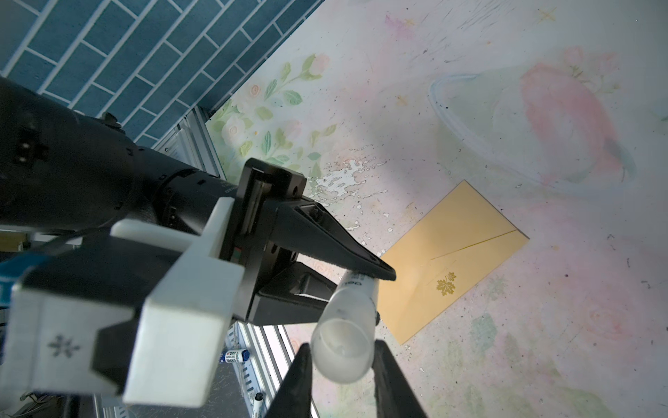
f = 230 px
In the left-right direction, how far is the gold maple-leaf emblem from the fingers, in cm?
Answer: Right 15.5 centimetres
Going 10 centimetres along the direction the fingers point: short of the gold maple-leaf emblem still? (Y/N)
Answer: Y
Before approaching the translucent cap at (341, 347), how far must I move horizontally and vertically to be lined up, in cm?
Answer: Right 0.2 centimetres; up 0.9 centimetres
